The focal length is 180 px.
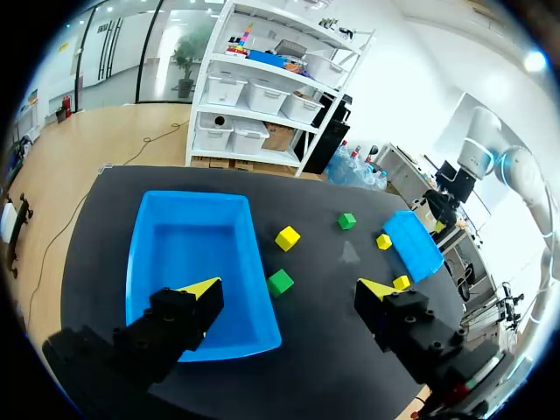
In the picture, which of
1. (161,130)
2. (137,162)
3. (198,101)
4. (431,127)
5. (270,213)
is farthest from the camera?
(431,127)

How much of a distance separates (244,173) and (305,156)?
1440mm

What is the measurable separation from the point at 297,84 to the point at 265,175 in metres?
1.613

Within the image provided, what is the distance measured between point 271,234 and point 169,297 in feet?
0.970

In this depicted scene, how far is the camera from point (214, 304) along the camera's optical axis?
90mm

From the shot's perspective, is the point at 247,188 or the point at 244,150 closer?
the point at 247,188

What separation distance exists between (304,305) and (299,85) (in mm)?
1942

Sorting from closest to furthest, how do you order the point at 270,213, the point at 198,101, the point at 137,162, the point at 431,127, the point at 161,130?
the point at 270,213, the point at 198,101, the point at 137,162, the point at 161,130, the point at 431,127

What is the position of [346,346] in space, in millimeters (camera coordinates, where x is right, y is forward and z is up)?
(100, 248, -229)

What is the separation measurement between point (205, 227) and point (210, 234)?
0.051ft

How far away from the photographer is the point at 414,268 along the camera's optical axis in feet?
1.417

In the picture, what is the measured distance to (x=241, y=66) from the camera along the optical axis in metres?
1.253

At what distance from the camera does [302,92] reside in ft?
5.356

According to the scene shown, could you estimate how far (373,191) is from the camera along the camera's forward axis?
71.3 centimetres

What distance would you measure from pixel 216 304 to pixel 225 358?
0.330ft

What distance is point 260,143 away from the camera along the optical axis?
150.3 centimetres

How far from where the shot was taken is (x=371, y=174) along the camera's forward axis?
69.51 inches

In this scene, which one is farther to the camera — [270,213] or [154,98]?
[154,98]

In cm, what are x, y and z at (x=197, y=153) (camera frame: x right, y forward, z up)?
(-76.8, 135.7, 50.8)

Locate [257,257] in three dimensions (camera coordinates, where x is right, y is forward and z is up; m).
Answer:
(-0.040, 0.232, -0.057)

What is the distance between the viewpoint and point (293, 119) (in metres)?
1.437

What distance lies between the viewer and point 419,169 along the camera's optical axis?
2071mm

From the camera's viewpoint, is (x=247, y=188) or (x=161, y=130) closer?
(x=247, y=188)
